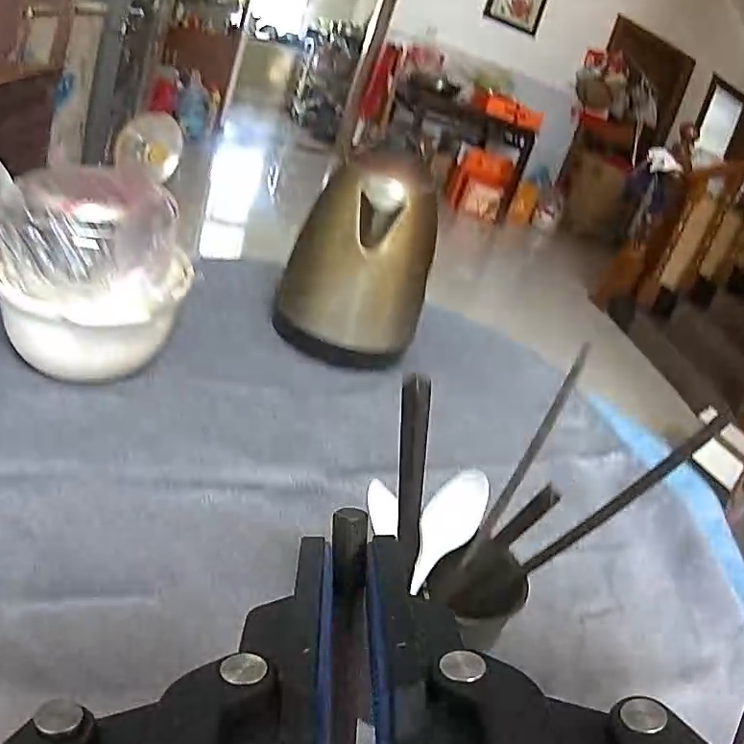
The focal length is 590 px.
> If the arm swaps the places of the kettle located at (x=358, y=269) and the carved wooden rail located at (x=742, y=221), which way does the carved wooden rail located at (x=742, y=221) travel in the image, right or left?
left
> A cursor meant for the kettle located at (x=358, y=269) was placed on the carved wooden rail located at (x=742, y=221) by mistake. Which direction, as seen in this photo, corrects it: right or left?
left
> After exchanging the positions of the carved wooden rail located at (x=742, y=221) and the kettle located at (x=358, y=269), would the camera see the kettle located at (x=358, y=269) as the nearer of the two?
no
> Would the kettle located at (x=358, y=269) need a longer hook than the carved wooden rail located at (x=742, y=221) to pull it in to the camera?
no
